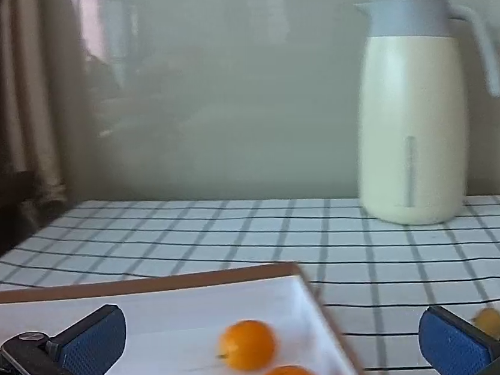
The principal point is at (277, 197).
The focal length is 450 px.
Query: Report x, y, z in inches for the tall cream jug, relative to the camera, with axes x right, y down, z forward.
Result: [6.0, -2.0, 18.9]
